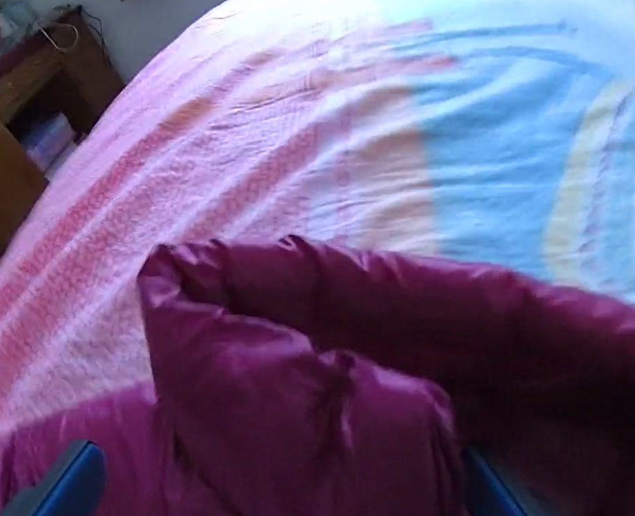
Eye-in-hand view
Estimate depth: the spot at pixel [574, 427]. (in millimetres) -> 112 millimetres.
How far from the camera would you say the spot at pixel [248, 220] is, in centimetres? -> 22.7 centimetres.
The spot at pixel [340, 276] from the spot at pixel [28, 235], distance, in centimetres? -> 32.2 centimetres.
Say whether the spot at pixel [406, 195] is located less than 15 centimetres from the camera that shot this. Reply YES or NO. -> NO.
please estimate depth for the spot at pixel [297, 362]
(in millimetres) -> 104 millimetres.
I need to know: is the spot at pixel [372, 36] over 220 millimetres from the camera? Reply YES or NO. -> YES.
